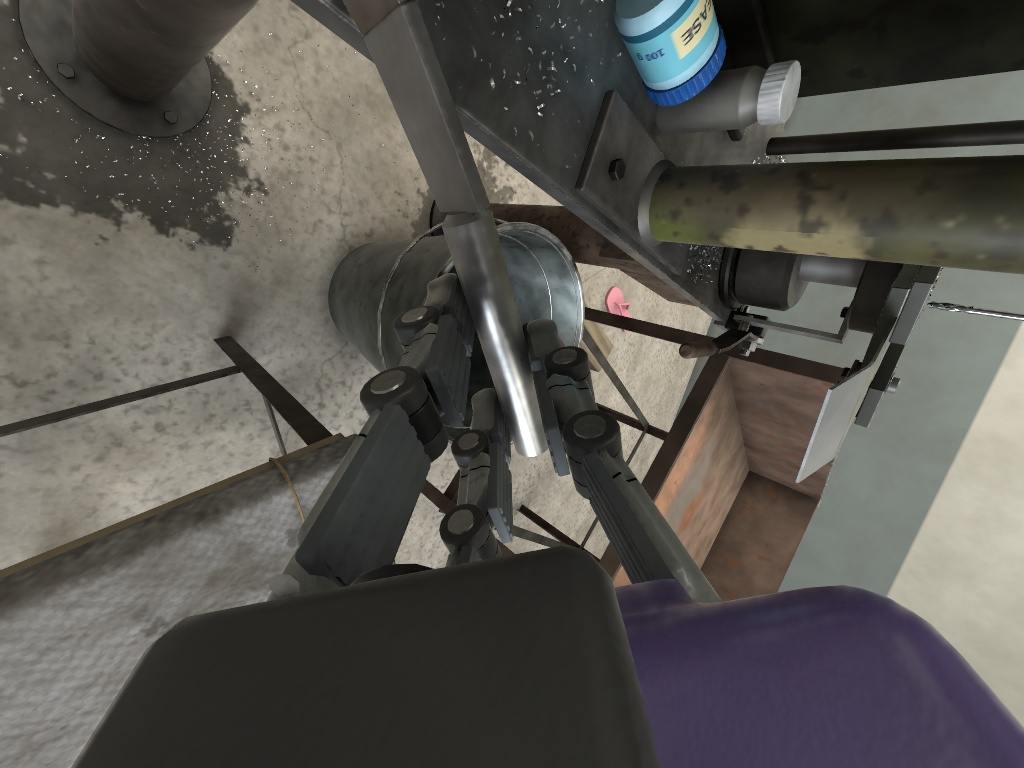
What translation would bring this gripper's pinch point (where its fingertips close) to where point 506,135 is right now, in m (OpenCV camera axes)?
(-0.002, -0.135, 0.070)

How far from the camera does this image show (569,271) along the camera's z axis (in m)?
0.662

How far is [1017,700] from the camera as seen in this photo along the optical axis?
149.8 centimetres

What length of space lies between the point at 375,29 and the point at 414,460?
109mm

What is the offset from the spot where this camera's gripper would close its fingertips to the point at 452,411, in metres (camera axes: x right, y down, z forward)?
(-0.015, 0.011, -0.050)

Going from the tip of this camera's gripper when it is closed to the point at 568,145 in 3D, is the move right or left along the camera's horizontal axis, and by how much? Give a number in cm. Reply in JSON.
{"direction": "right", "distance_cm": 3.7}

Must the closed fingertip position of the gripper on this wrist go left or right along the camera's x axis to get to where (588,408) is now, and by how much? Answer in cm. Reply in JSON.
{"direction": "right", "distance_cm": 2.3}

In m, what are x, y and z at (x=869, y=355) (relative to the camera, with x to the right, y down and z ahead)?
(0.334, -0.027, 0.378)

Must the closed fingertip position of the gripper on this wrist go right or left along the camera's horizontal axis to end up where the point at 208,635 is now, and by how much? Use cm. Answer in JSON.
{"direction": "left", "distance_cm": 1.9}

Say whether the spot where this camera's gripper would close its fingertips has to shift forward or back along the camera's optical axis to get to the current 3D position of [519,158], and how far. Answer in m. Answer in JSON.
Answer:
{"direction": "forward", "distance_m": 0.082}

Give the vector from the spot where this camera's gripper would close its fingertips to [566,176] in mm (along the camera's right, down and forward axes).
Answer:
(37, -134, 113)

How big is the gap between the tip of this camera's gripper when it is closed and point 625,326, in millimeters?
645

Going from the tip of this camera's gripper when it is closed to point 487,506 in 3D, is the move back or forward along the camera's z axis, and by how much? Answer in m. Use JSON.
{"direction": "back", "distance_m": 0.026}

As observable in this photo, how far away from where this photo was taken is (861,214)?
9.26 inches

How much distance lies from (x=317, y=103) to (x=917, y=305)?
0.846 meters

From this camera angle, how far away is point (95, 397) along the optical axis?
59.9 centimetres

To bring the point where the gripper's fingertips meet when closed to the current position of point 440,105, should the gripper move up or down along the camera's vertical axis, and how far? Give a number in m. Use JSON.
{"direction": "up", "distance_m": 0.068}

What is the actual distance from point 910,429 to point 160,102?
8.410 feet

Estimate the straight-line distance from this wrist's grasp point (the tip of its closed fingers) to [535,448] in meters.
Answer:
0.041

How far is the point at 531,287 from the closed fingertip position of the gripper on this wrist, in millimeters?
617
